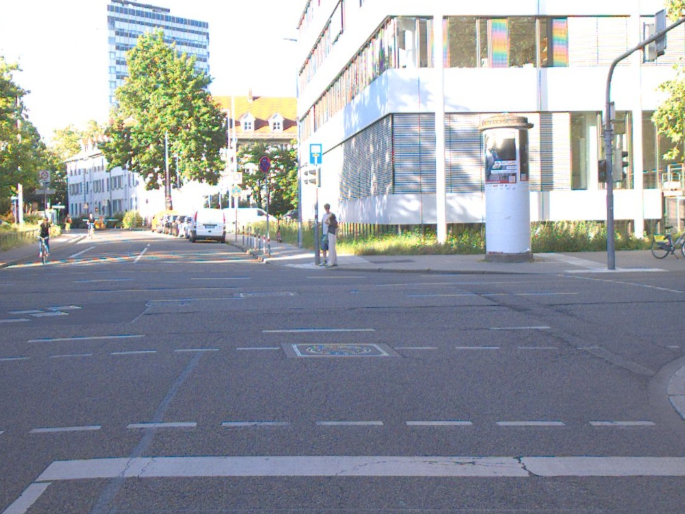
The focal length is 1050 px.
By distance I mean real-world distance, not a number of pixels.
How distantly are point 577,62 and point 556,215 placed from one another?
6.01 metres

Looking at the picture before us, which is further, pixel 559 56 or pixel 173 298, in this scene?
pixel 559 56

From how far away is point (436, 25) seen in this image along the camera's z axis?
38142mm

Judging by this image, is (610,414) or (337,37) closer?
(610,414)

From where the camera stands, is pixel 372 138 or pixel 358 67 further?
pixel 358 67

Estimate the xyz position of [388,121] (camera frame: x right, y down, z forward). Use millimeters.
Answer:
(1878, -5349, 43253)

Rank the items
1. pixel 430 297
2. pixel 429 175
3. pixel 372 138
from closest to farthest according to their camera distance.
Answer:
pixel 430 297, pixel 429 175, pixel 372 138

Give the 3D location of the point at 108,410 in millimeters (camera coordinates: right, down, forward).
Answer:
(-1868, 1171, 8442)

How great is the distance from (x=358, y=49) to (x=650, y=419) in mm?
43791

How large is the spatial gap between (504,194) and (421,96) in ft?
38.5

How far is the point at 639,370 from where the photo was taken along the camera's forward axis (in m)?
10.4

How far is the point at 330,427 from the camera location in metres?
7.73

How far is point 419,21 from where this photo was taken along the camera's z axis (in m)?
46.9

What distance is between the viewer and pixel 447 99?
42.3 m

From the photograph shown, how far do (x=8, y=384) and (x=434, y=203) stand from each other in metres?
33.1

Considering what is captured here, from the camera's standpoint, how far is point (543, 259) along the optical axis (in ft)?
103

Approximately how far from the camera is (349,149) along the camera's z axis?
55.6 metres

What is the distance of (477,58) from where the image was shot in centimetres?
4726

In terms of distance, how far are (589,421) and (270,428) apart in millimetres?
2434

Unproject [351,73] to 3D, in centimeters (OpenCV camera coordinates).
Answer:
(47, -921, 5516)

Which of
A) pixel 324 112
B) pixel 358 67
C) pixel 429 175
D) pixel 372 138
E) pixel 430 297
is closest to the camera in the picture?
pixel 430 297

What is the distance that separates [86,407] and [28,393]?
108cm

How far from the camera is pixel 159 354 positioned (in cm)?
1155
